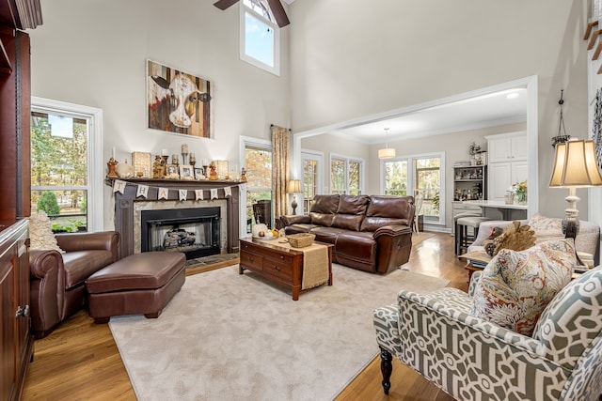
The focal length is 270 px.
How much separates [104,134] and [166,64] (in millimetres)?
1444

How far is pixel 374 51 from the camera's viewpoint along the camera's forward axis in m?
4.46

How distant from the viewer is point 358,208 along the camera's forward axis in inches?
172

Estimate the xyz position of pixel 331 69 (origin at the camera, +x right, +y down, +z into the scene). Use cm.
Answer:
(59, -253, 511)

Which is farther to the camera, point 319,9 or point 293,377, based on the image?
point 319,9

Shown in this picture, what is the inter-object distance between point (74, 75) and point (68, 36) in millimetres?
461

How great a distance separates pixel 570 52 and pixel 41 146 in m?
6.01

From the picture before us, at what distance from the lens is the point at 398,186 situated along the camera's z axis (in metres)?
8.04

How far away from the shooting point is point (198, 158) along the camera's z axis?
4.44 m

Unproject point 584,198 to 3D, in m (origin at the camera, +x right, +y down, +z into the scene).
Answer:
(2.98, -0.02, 2.80)

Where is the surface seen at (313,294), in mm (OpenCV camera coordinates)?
(132, 977, 2766)

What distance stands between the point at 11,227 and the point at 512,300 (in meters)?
1.93

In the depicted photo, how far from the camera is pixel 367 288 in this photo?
2.94 metres

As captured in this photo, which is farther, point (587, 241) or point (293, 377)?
point (587, 241)

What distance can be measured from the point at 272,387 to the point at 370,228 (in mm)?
2874

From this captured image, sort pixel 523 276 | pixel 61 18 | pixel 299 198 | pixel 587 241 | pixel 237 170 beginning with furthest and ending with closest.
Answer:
pixel 299 198
pixel 237 170
pixel 61 18
pixel 587 241
pixel 523 276

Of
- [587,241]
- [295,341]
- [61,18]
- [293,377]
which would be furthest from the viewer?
[61,18]

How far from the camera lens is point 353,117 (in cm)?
475

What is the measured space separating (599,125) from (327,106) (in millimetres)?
3758

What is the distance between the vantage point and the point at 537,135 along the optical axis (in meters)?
3.00

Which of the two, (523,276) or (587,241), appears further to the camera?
(587,241)

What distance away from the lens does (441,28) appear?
147 inches

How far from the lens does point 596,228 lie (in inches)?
89.8
